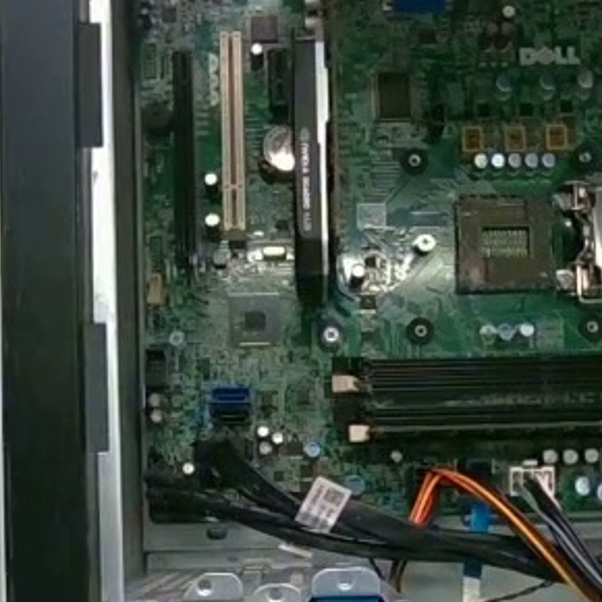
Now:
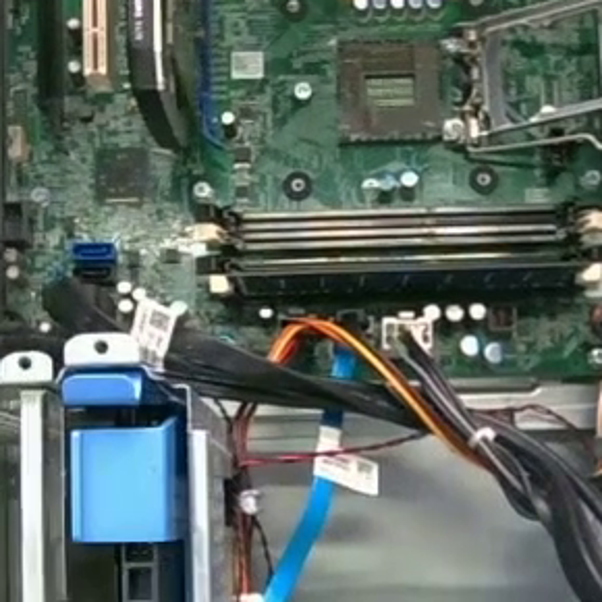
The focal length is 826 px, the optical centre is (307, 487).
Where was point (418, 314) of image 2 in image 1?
[540, 461]
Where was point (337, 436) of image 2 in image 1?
[478, 587]
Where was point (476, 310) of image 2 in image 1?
[590, 454]
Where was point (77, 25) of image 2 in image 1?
[215, 181]
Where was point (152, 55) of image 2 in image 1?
[319, 243]
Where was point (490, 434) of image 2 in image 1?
out of view
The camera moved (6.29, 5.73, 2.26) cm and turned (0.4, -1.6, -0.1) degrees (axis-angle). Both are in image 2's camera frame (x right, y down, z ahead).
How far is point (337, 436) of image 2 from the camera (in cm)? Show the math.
In image 1: (478, 587)
Lens distortion: small
Corrected for the turn = (478, 587) rotated by (-0.4, 1.6, 0.1) degrees = (502, 594)
Parallax in x = 502 - 337 = 165 px
Pixels from centre = 502 - 307 = 195 px
Depth = (focal length * move right - pixels from centre * move ahead) / parallax = (826 * 6.29 - 195 * 2.26) / 165 = (5195.54 - 440.7) / 165 = 4754.84 / 165 = 28.8 cm
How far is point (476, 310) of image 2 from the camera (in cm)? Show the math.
In image 1: (590, 454)
Lens distortion: small
Corrected for the turn = (590, 454) rotated by (-0.4, 1.6, 0.1) degrees = (616, 460)
Parallax in y = 460 - 310 = 150 px
Pixels from centre = 460 - 487 = -27 px
Depth = (focal length * move down - pixels from centre * move ahead) / parallax = (826 * 5.73 - (-27) * 2.26) / 150 = (4732.98 - (-61.02)) / 150 = 4794 / 150 = 32.0 cm
